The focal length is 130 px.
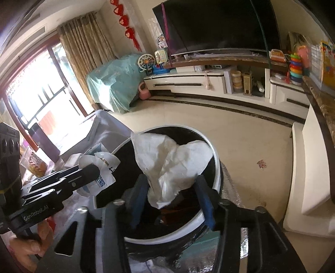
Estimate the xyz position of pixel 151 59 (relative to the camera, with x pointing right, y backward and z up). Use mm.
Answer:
(-227, -1396, 1078)

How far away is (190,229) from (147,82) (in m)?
1.698

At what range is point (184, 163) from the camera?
5.57 inches

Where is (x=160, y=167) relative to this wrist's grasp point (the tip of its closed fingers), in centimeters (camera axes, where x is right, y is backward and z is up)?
(-1.1, -1.6, 1.0)

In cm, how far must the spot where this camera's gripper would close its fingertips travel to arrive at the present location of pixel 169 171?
1.0

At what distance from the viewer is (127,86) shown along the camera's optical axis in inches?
57.49

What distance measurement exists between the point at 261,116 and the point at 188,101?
2.428 ft

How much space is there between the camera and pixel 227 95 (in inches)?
38.03

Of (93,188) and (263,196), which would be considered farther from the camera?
(263,196)

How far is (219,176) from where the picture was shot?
0.407 feet

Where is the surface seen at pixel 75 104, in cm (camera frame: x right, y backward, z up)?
(-168.3, -179.1, 71.2)

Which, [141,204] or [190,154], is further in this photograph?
[190,154]

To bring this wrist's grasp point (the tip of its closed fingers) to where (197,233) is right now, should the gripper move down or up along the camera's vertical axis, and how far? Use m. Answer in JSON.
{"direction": "down", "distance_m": 0.060}

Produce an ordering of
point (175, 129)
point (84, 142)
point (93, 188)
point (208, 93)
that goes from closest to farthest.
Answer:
point (93, 188) < point (175, 129) < point (84, 142) < point (208, 93)

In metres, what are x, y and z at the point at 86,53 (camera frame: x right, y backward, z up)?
(-1.423, -1.456, 1.555)

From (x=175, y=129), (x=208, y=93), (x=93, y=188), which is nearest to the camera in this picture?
(x=93, y=188)

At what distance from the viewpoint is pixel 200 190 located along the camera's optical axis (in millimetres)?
104

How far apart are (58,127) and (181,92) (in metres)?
3.015

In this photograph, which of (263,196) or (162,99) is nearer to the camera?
(263,196)

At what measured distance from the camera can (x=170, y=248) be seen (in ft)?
0.336

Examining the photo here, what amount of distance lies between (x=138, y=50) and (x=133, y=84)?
23.89 inches

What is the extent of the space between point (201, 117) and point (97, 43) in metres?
2.252

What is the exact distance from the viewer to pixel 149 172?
0.469 ft

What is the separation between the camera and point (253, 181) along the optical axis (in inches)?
20.66

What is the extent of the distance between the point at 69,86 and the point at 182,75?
195.1 centimetres

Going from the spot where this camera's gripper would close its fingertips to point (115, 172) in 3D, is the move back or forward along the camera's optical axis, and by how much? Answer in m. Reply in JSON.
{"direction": "forward", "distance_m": 0.079}

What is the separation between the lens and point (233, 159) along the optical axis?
659 mm
